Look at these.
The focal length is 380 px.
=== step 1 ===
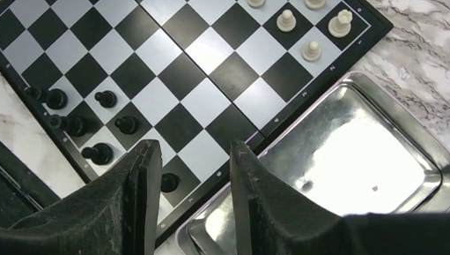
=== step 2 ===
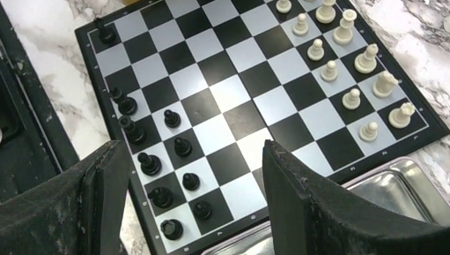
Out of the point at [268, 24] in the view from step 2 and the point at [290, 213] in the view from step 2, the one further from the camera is the point at [268, 24] in the view from step 2.
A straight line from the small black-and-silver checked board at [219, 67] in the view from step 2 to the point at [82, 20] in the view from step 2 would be 7.5 inches long.
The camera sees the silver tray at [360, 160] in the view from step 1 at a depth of 12.7 inches.
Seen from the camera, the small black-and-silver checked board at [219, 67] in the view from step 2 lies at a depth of 15.2 inches.
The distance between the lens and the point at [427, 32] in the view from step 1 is 12.9 inches.
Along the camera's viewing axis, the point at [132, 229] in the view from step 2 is 14.1 inches out.
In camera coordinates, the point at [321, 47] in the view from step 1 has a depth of 12.6 inches.
